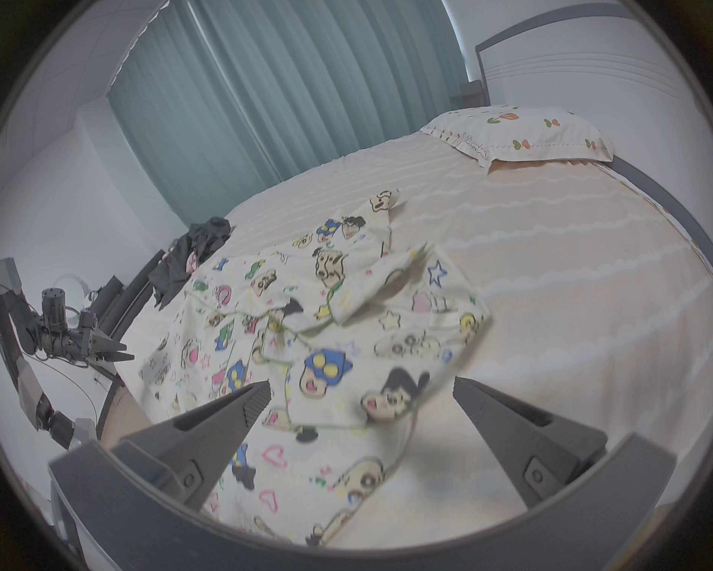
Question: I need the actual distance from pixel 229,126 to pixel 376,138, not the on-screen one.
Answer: Best guess: 1263 millimeters.

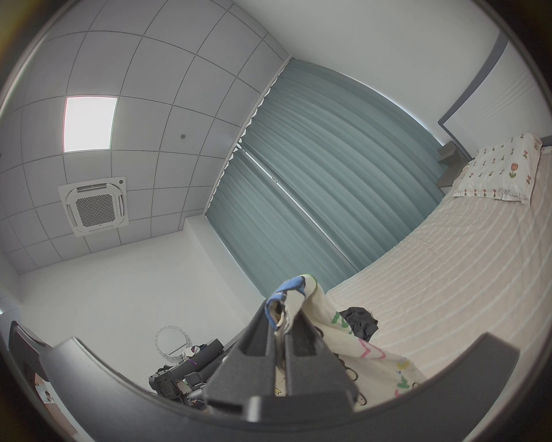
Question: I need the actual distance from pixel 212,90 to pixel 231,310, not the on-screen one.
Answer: Best guess: 3389 millimeters.

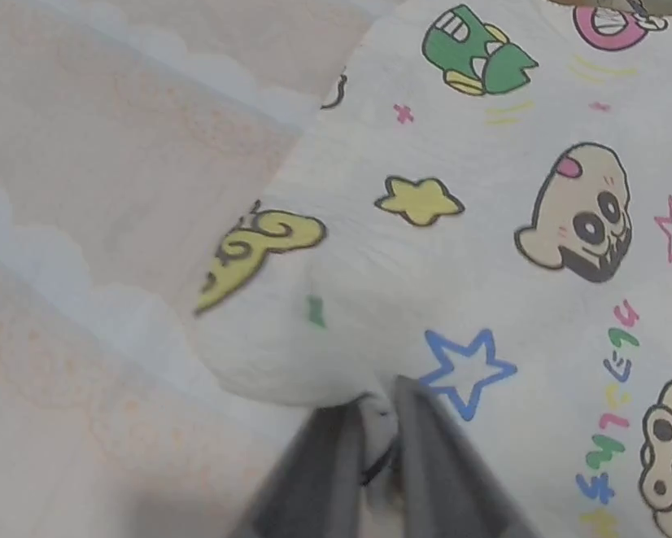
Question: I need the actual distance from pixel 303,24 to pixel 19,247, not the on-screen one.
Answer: Best guess: 123 millimeters.

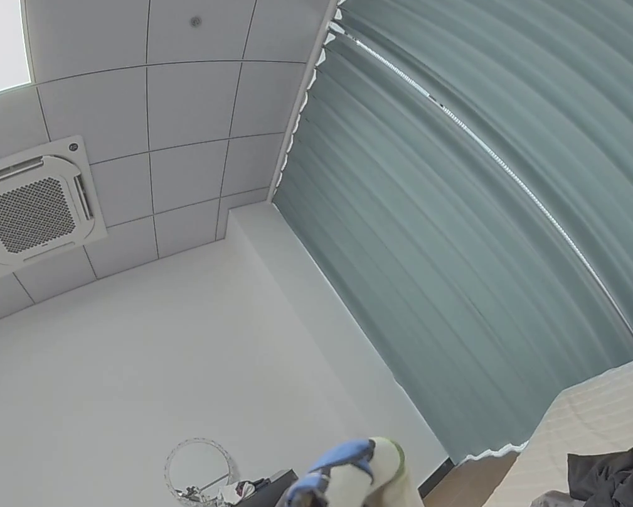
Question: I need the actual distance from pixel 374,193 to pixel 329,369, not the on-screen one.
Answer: Best guess: 1345 millimeters.

